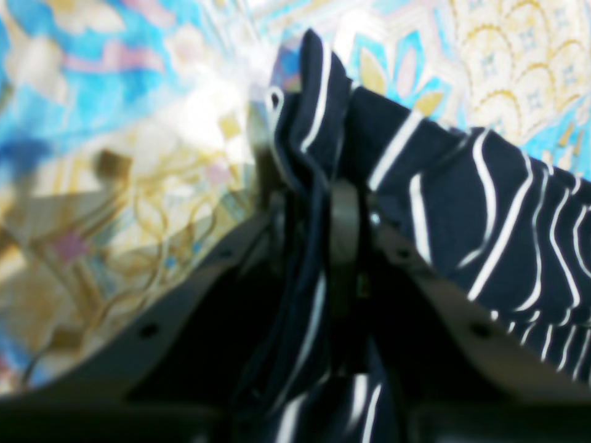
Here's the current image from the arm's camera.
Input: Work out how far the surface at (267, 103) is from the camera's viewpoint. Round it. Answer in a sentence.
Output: The surface at (267, 103) lies at roughly 11 centimeters from the camera.
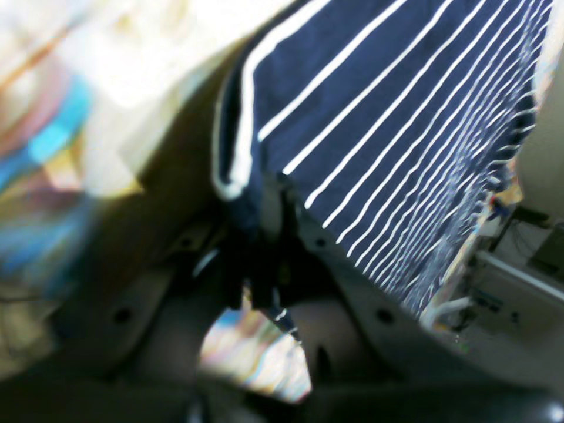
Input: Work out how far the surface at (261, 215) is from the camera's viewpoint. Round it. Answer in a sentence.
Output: The surface at (261, 215) lies at roughly 10 centimeters from the camera.
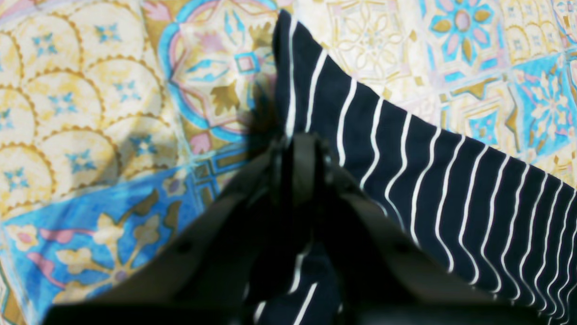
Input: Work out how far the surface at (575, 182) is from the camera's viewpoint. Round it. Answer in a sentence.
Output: The surface at (575, 182) lies at roughly 24 centimeters from the camera.
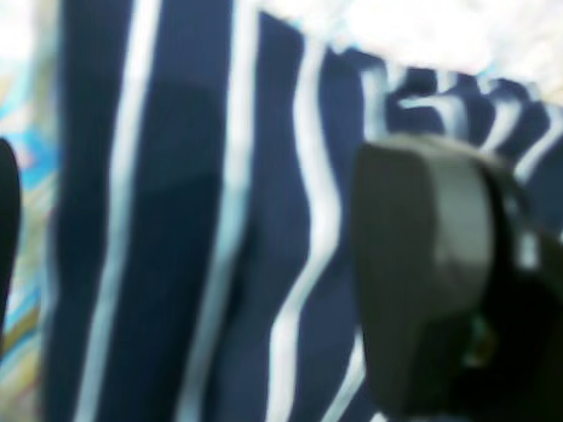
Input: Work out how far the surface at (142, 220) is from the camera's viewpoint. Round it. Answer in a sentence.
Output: The surface at (142, 220) lies at roughly 19 centimeters from the camera.
